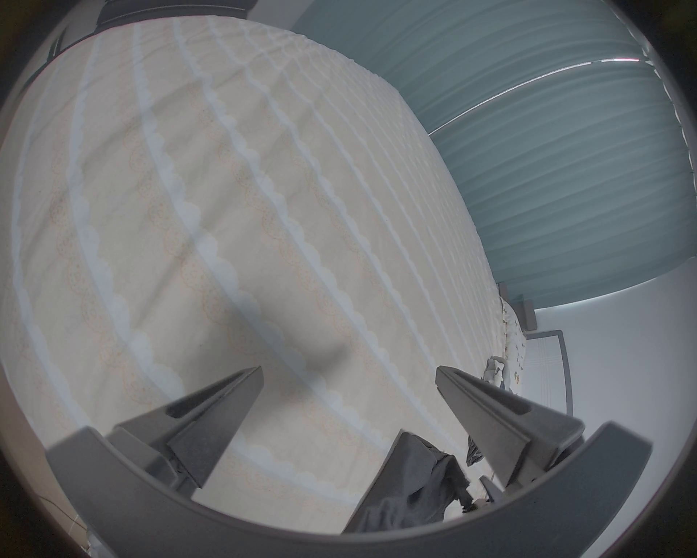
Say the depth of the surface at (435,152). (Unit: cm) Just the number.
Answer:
78.5
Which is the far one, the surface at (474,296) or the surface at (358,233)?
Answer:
surface at (474,296)
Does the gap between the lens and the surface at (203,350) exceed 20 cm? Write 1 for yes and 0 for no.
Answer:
0
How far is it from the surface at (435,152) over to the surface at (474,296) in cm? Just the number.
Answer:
72.6
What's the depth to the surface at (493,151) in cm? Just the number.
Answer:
88.8
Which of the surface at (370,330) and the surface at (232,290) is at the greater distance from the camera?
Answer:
surface at (370,330)
